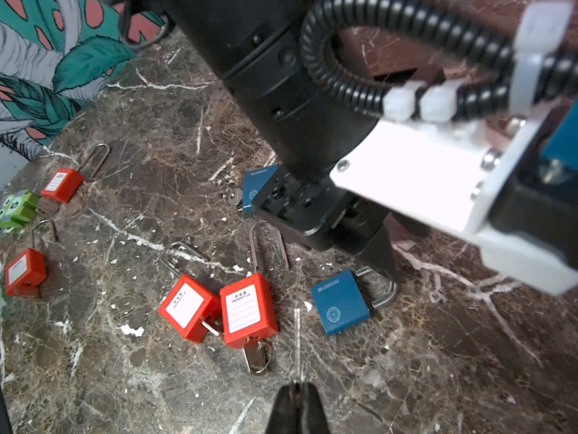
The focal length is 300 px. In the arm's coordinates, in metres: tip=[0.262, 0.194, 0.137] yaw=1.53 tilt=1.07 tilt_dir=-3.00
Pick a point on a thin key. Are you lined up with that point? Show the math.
Thin key: at (297, 346)
Spot straight below the gripper: (355, 416)
Error right in the picture ≈ -0.039 m
Error up in the picture ≈ 0.044 m
Picture right, in the arm's axes = (cos(yaw), sin(yaw)) = (cos(1.53), sin(1.53)) = (0.041, 0.999)
Picture up, in the arm's axes = (-sin(yaw), cos(yaw)) = (-0.999, 0.041)
Move = error right * picture right + error up * picture up = -0.039 * (0.041, 0.999) + 0.044 * (-0.999, 0.041) = (-0.046, -0.037) m
New position = tip + move = (0.262, 0.194) + (-0.046, -0.037) = (0.216, 0.157) m
Distance to move = sqrt((-0.046)^2 + (-0.037)^2) = 0.059 m
Lined up (within 0.02 m)? 0.059 >= 0.02, so no
